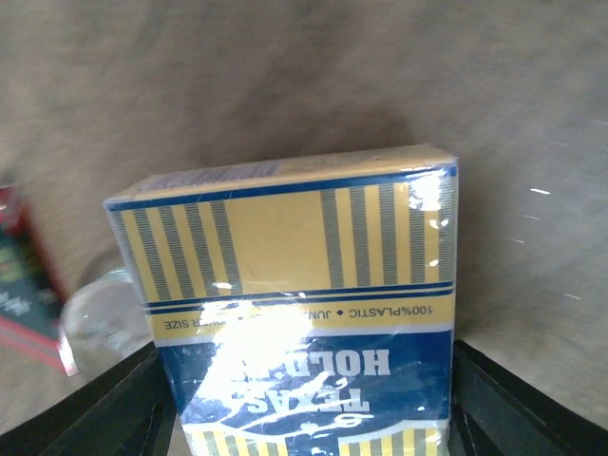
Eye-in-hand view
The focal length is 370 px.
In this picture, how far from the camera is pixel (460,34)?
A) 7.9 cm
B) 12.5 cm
A
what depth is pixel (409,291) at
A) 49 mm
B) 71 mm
B
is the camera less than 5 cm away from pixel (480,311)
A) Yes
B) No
B
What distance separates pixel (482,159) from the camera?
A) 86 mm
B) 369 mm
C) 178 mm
A
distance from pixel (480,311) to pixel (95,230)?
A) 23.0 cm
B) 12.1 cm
B
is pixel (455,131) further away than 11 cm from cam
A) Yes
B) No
B
